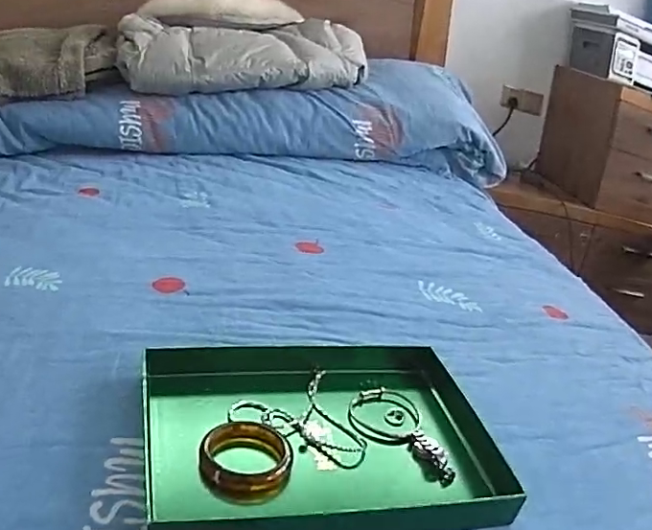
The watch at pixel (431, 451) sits forty-nine centimetres from the camera.
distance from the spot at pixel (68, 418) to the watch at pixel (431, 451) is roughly thirty-two centimetres
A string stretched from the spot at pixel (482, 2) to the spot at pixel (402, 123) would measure seventy-nine centimetres.
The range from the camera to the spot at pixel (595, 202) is one hundred eighty centimetres.
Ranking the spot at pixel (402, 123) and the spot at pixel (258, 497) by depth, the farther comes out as the spot at pixel (402, 123).
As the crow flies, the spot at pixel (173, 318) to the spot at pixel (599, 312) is sixty-nine centimetres.
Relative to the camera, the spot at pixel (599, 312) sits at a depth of ninety-two centimetres.
